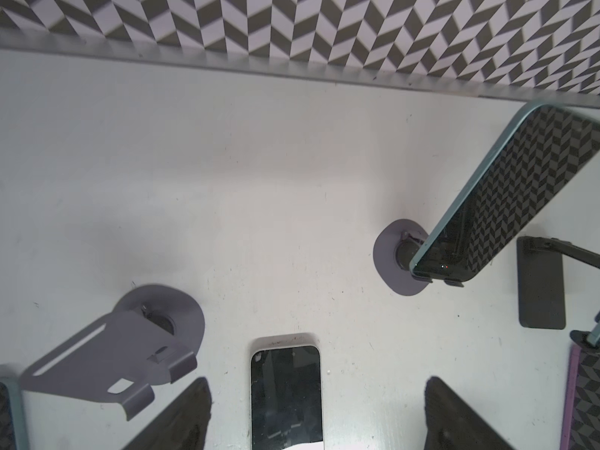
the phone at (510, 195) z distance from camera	18 centimeters
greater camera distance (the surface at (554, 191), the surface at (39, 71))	The surface at (39, 71)
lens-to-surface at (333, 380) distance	26 centimeters
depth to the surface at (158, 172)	27 centimeters
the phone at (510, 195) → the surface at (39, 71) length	43 centimeters
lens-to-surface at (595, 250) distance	36 centimeters
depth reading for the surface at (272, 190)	29 centimeters
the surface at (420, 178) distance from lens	33 centimeters
